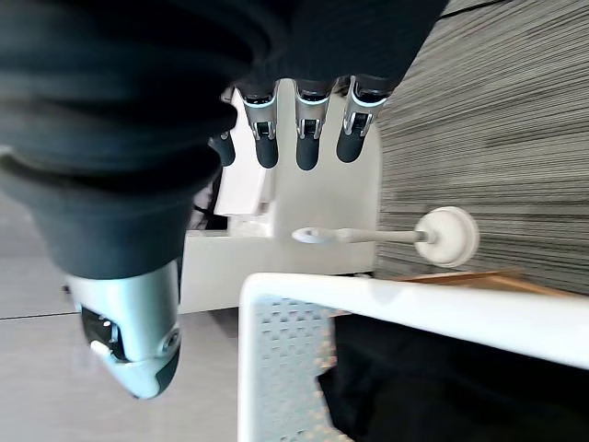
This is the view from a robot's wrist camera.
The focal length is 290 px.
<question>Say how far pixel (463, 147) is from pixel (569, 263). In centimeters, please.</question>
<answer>30.0 cm</answer>
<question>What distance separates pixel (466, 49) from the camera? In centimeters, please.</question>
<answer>63.9 cm</answer>
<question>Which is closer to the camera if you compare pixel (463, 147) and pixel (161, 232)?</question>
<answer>pixel (161, 232)</answer>
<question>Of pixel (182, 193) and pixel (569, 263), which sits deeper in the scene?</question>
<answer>pixel (569, 263)</answer>
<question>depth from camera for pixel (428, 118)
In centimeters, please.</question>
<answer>72.3 cm</answer>
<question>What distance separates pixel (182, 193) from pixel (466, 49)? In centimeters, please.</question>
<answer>82.2 cm</answer>
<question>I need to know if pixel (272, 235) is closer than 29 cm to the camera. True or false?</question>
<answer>false</answer>
